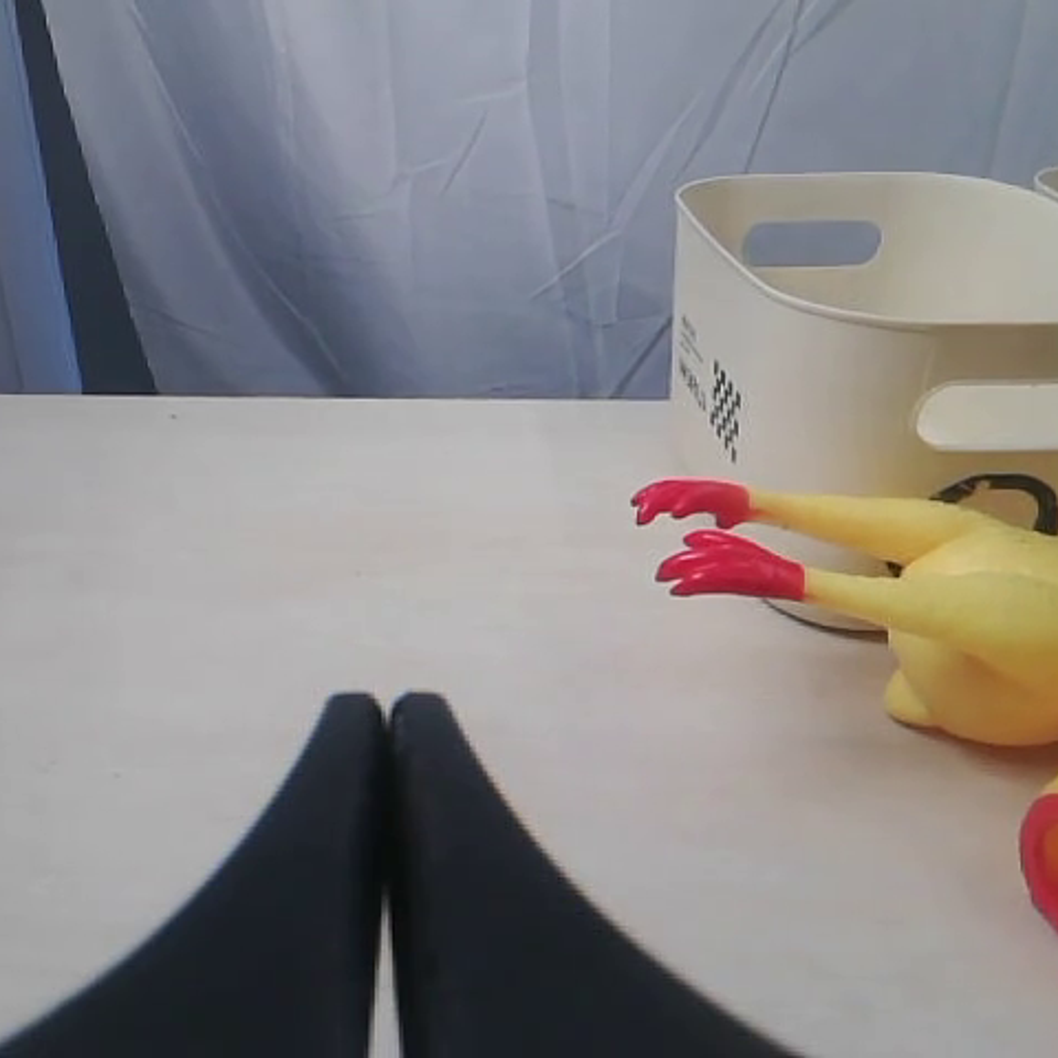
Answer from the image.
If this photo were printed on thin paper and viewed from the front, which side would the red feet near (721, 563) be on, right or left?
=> right
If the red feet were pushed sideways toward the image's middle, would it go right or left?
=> left
